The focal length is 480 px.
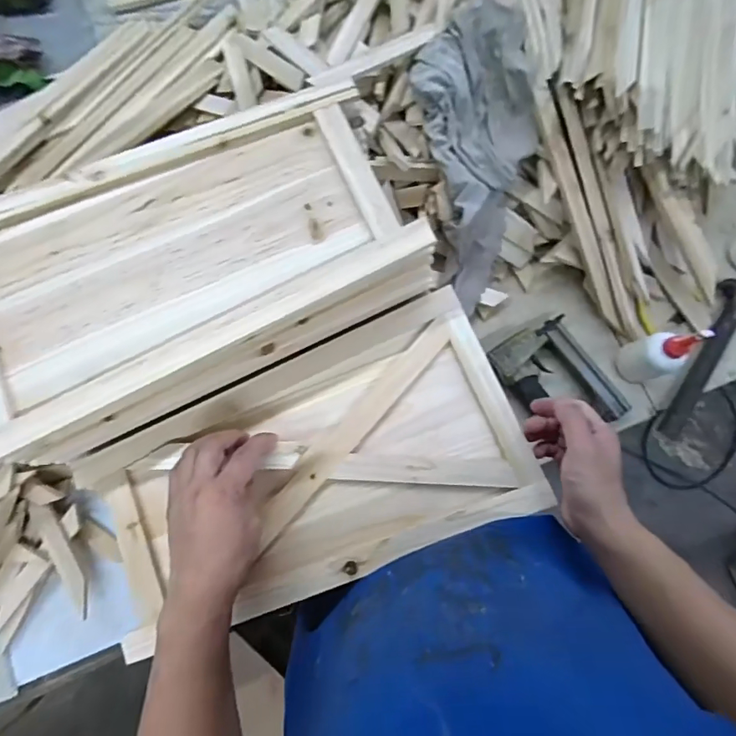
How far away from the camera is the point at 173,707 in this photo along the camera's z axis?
35.9 centimetres

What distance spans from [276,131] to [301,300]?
0.606ft

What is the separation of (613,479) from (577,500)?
3.6 cm

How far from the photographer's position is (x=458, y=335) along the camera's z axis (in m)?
0.527

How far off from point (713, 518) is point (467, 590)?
4.104 ft

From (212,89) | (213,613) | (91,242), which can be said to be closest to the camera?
(213,613)

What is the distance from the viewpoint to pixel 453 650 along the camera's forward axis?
0.307 metres

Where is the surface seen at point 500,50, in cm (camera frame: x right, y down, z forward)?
(18.1, -43.3, 65.9)

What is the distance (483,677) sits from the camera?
0.280m

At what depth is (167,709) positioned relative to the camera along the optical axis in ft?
1.177

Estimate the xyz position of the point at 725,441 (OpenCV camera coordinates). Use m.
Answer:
(0.995, 0.204, 1.344)

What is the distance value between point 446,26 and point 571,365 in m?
0.499

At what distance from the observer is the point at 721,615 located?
37.8cm

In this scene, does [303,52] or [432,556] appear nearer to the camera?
[432,556]

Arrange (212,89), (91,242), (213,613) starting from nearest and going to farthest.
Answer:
(213,613), (91,242), (212,89)

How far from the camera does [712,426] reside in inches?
54.08

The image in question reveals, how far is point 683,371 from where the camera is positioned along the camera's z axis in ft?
2.308

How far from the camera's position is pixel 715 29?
70.5 cm

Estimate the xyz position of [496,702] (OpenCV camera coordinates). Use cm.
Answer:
(7.0, 18.3, 26.4)

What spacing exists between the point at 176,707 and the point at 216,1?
98.1cm

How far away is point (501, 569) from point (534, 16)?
2.354ft

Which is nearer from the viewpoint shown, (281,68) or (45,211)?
(45,211)
